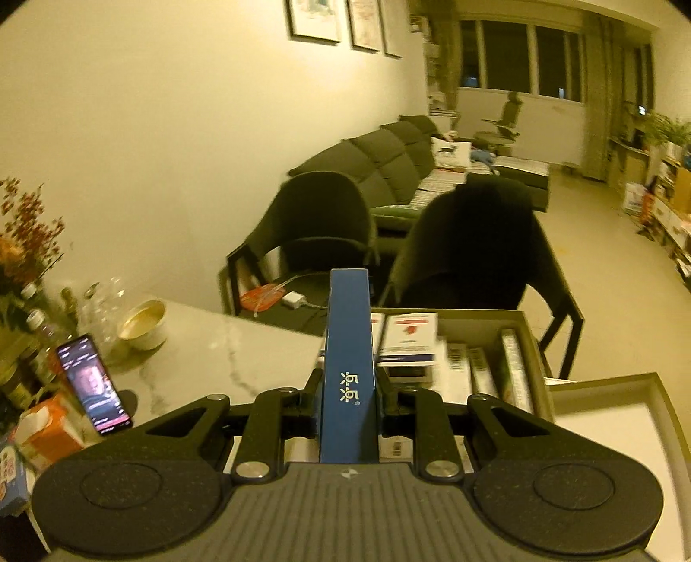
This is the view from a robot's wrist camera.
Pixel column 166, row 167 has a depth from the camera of 76 cm.
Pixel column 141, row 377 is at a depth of 49 cm.
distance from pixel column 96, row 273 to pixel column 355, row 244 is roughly 85 cm
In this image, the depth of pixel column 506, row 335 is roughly 37 cm.
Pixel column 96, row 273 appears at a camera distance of 63 cm.
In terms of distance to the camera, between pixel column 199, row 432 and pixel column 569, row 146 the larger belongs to pixel column 569, row 146.
